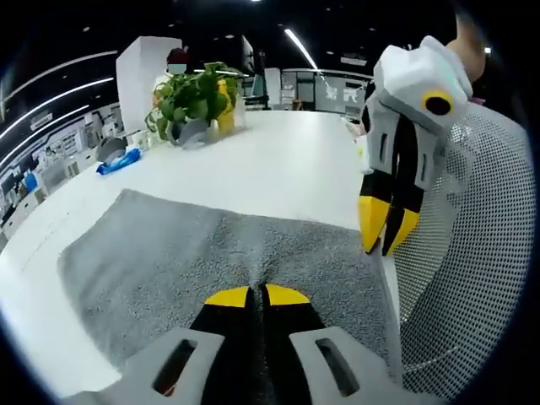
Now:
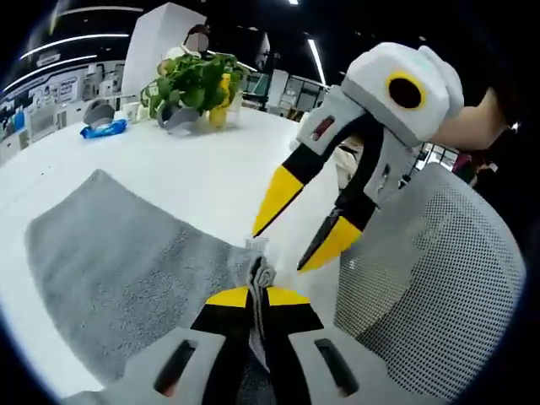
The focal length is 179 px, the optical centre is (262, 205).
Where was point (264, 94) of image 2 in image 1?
[263, 94]
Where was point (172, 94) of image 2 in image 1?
[176, 112]
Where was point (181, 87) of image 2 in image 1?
[182, 104]
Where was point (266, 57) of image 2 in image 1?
[252, 58]
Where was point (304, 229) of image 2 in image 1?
[341, 193]
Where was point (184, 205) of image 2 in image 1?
[218, 199]
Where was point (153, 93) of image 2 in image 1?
[157, 117]
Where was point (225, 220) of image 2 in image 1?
[263, 201]
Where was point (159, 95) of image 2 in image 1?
[164, 117]
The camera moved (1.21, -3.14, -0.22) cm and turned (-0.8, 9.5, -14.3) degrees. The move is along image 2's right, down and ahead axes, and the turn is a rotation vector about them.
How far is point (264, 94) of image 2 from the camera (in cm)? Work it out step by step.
In image 1: (263, 94)
Lens distortion: too large to triangulate
Estimated depth: about 166.3 cm
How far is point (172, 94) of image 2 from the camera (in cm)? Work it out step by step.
In image 1: (176, 112)
Lens distortion: too large to triangulate
Estimated depth: about 44.1 cm
